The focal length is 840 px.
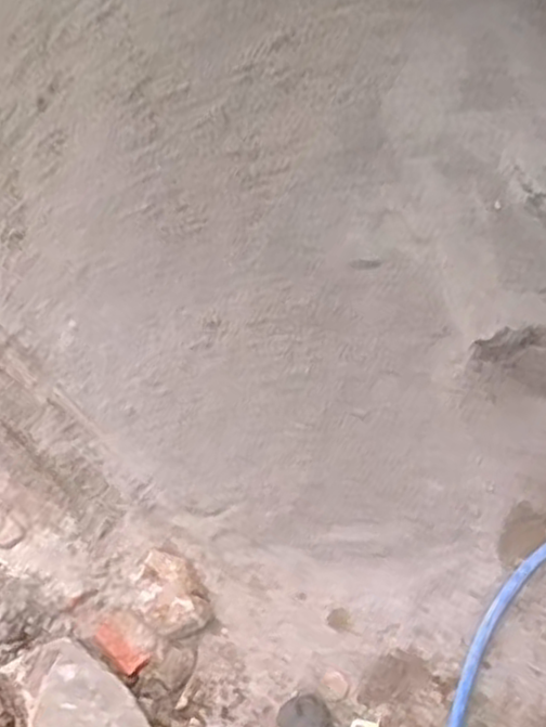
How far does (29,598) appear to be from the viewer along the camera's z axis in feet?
5.309

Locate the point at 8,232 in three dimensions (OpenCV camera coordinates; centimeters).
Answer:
(-53.4, -25.7, 181.6)

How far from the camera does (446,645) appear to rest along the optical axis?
1420 mm

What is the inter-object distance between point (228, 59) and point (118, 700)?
3.753 feet

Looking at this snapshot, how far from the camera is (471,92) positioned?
1.473 metres

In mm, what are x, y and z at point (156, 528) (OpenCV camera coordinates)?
(-222, 325, 1635)

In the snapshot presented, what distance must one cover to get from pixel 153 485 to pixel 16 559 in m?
0.304

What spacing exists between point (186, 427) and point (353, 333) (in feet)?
1.212

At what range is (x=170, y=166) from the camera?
1.611 metres

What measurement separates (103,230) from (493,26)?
804 millimetres

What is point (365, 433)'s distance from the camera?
1.509 meters

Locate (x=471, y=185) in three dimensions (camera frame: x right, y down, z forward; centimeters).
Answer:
(34.7, -30.1, 146.9)

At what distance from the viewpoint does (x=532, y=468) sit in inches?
59.40

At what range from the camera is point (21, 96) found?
1.833 meters

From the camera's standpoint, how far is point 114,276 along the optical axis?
65.92 inches

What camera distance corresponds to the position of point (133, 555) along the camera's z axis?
5.371ft

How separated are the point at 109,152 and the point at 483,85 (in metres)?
0.694

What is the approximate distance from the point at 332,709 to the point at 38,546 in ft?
2.160
